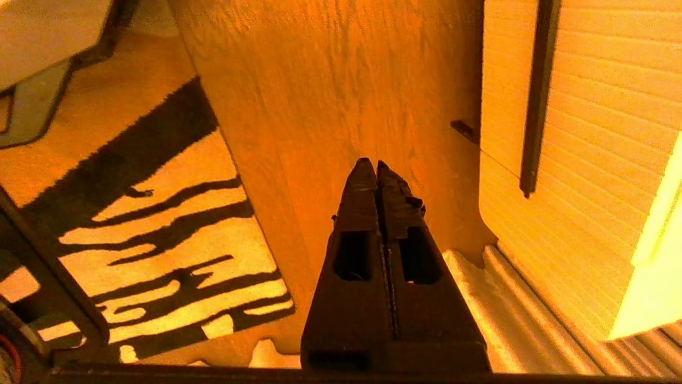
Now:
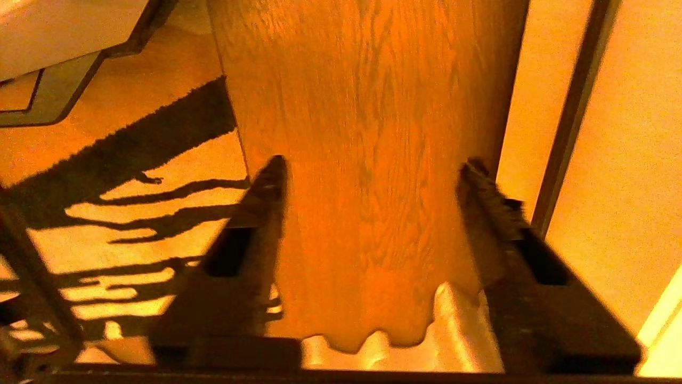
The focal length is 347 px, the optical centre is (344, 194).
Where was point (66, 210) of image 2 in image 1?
[60, 238]
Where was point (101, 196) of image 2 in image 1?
[93, 218]
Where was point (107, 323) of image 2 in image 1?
[121, 348]
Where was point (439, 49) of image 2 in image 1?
[405, 17]
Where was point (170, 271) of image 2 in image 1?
[176, 283]
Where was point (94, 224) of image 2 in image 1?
[91, 248]
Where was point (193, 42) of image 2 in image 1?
[161, 47]
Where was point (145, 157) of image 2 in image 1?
[131, 171]
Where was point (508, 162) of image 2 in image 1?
[489, 114]
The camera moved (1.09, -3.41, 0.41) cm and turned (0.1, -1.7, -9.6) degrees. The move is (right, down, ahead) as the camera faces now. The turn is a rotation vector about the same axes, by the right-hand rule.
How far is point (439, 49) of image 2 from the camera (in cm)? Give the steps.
Match in image 1: (405, 17)
Lens distortion: small
Corrected for the turn = (405, 17) rotated by (-0.1, 1.7, 9.6) degrees = (444, 30)
Shift in y = 30 - 49 = -19 px
Pixels from centre = 30 - 194 = -164 px
Depth = (focal length × move down - pixels from centre × move ahead) / shift = (347 × (-3.41) - (-164) × 0.41) / (-19) = (-1183.27 - (-67.24)) / (-19) = -1116.03 / (-19) = 58.7 cm
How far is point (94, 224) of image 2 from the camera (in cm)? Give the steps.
Match in image 1: (91, 248)
Lens distortion: small
Corrected for the turn = (91, 248) rotated by (-0.1, 1.7, 9.6) degrees = (101, 206)
Shift in y = 206 - 224 = -18 px
Pixels from centre = 206 - 194 = 12 px
Depth = (focal length × move down - pixels from centre × move ahead) / shift = (347 × (-3.41) - 12 × 0.41) / (-18) = (-1183.27 - 4.92) / (-18) = -1188.19 / (-18) = 66.0 cm
